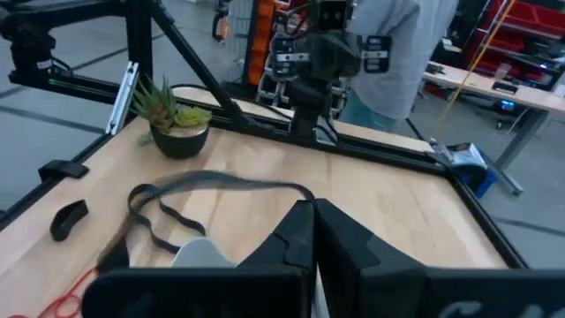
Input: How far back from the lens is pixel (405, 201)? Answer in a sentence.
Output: The depth is 22.1 inches.
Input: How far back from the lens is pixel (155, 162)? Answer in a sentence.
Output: The depth is 19.4 inches.
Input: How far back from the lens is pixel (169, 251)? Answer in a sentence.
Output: The depth is 14.2 inches.
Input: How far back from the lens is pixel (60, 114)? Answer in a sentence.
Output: The depth is 75.2 inches.
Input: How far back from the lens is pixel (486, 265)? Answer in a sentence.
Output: The depth is 18.3 inches.
